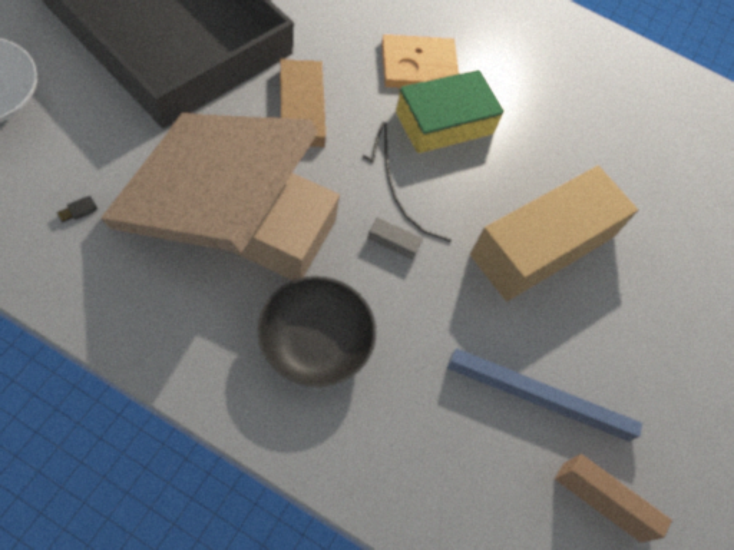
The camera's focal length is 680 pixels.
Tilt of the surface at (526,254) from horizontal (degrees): 0
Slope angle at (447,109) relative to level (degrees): 0
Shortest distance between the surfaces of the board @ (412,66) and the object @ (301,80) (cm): 7.5
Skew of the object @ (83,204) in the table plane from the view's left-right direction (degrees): 34
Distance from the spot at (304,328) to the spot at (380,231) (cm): 12.9
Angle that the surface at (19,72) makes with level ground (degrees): 39
